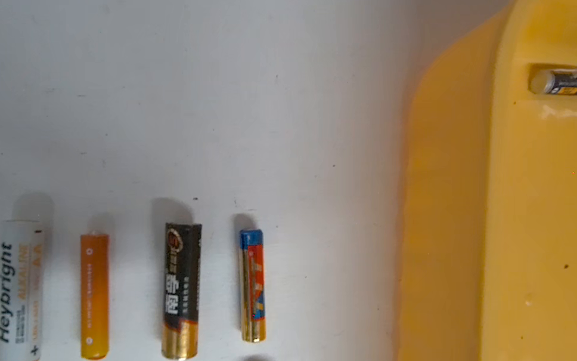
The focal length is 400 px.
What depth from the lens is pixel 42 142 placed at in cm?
14.6

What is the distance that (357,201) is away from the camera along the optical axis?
181 mm

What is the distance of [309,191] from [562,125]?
0.430 feet

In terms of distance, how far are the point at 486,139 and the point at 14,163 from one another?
16.1 centimetres

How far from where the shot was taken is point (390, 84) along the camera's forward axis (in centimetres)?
18.8

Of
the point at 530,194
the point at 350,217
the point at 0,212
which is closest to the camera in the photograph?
the point at 0,212

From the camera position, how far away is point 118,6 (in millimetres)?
157

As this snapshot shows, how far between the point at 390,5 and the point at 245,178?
9.7 cm

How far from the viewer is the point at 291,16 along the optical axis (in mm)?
177

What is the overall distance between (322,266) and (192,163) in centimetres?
6.9

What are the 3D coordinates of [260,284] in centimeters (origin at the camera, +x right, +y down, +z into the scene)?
(-1.2, 4.0, 15.8)

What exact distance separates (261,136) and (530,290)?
5.86 inches

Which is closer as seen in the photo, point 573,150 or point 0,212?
point 0,212

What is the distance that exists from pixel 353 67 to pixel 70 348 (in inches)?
6.28

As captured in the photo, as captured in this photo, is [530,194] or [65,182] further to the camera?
[530,194]

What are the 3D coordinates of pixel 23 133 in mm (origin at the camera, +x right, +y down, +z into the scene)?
(-99, -16, 144)

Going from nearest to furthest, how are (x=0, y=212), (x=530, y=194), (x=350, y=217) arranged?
(x=0, y=212) < (x=350, y=217) < (x=530, y=194)

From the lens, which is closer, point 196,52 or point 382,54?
point 196,52

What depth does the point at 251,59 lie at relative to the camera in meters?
0.171

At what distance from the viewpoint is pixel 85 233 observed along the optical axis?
14.8 cm

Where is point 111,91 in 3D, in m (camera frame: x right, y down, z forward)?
(-0.069, -0.032, 0.154)

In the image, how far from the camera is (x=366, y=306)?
0.590ft

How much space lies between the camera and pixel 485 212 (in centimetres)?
12.3
